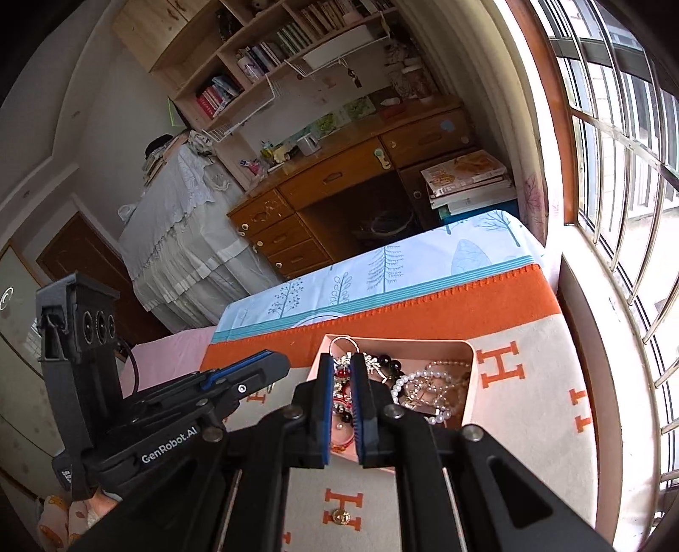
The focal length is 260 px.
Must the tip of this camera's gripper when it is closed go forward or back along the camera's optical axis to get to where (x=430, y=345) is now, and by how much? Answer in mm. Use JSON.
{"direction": "forward", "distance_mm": 112}

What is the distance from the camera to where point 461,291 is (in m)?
0.303

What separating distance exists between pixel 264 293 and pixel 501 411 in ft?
1.690

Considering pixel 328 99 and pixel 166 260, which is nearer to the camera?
pixel 328 99

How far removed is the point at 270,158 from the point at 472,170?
115.4 centimetres

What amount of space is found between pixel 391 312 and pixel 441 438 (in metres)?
0.281

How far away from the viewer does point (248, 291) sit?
55.96 inches

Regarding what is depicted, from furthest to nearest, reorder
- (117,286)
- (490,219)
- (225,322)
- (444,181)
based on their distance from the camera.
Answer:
(117,286) > (444,181) > (225,322) > (490,219)

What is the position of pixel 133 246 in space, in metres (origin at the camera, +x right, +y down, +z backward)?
(-1.741, -0.390, -1.638)

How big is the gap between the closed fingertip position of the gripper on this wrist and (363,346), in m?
0.168

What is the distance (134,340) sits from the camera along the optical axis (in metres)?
2.471

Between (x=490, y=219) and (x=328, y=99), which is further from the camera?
(x=328, y=99)

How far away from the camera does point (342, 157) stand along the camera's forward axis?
907mm

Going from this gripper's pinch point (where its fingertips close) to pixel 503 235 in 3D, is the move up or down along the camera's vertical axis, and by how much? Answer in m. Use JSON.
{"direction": "up", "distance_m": 0.120}

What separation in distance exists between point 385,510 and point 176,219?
5.330 ft

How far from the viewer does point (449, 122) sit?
2.340 ft

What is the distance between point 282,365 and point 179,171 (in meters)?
1.494

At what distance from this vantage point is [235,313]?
58.9 centimetres

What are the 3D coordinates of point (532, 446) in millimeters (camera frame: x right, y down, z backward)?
(170, 135, -151)

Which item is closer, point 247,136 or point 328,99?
point 328,99

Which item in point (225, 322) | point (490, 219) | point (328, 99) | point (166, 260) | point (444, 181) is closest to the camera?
point (490, 219)

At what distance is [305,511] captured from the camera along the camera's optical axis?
21.5cm

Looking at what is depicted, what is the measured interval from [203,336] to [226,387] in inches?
35.63

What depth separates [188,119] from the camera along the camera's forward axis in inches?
39.24

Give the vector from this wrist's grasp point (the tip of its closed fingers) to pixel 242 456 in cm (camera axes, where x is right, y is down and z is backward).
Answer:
(-3.0, 1.1, 6.8)

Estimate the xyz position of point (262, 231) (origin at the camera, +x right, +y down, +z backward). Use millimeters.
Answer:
(-398, -310, -1249)

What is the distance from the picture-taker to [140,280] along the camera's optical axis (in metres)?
1.747
